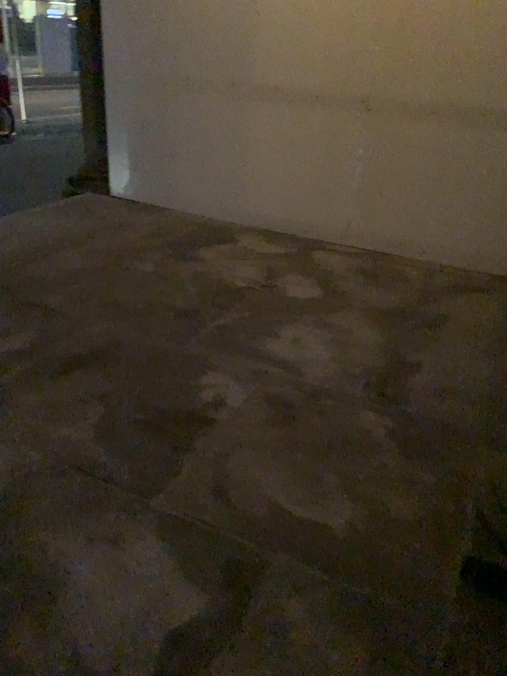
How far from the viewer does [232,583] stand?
1.67 metres

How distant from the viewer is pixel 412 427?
243 cm

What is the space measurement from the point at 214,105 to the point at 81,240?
61.6 inches

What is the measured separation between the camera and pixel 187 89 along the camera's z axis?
4.66 meters

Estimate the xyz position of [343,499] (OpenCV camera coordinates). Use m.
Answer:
(0.33, 0.61, 2.02)

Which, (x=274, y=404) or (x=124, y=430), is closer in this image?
(x=124, y=430)

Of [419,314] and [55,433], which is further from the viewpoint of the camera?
[419,314]

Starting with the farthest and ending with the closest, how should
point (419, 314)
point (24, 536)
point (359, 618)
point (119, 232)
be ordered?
point (119, 232) > point (419, 314) > point (24, 536) > point (359, 618)

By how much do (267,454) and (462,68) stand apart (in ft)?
9.98

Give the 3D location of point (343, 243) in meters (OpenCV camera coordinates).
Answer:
(0.74, -0.72, 4.57)

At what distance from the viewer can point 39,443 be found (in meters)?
2.17

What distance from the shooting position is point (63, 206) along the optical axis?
497 centimetres

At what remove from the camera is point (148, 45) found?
4.66 metres

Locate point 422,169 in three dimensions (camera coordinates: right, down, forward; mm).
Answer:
(1252, -1190, 4121)

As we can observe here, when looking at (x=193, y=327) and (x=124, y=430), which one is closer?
(x=124, y=430)

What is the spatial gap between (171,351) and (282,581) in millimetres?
1451

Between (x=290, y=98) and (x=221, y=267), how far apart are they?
148cm

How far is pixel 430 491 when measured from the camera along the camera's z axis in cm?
208

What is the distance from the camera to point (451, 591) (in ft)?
5.56

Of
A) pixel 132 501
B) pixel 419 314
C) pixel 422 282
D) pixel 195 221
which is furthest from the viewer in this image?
pixel 195 221

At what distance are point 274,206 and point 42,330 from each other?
7.96 feet

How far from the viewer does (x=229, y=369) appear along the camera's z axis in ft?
9.08

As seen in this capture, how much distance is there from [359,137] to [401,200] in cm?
58
